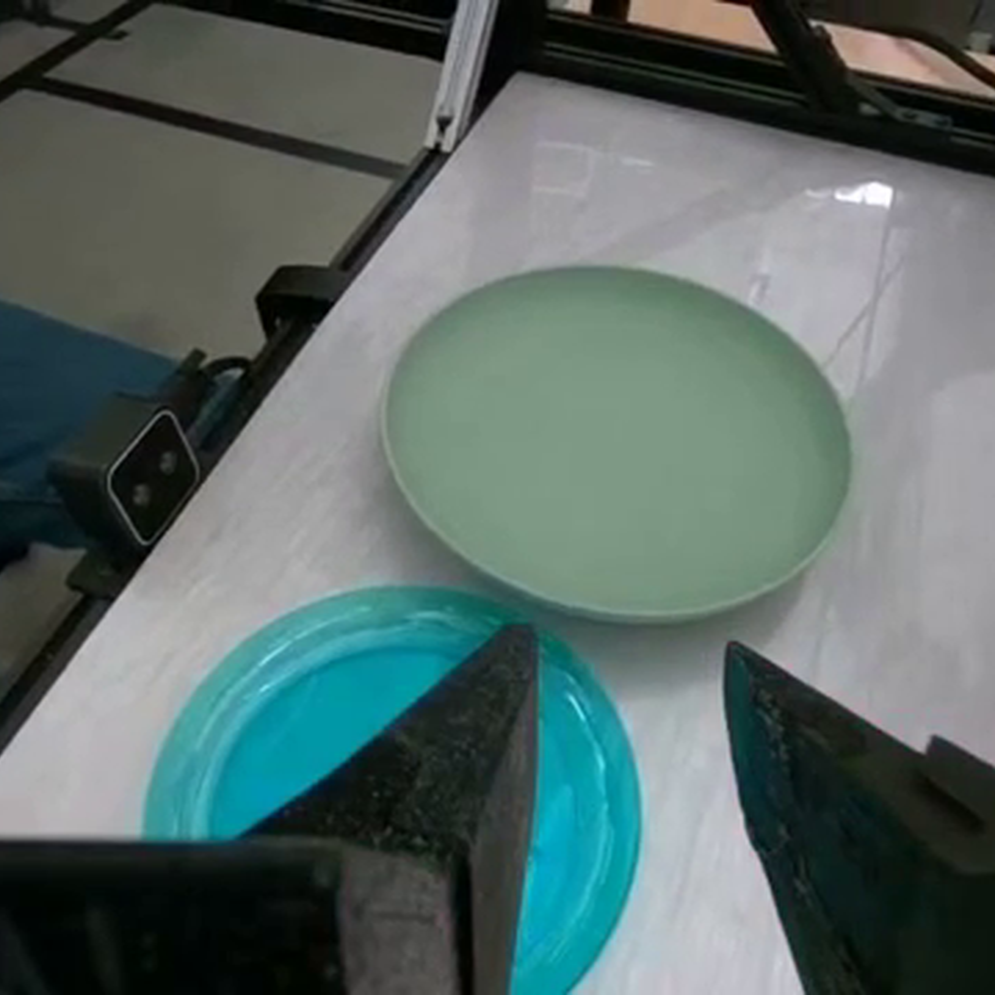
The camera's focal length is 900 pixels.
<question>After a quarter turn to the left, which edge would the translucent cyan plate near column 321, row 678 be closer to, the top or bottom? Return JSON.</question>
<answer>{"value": "bottom"}</answer>
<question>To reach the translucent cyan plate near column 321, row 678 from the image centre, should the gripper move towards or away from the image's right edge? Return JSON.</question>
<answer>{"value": "away from"}</answer>
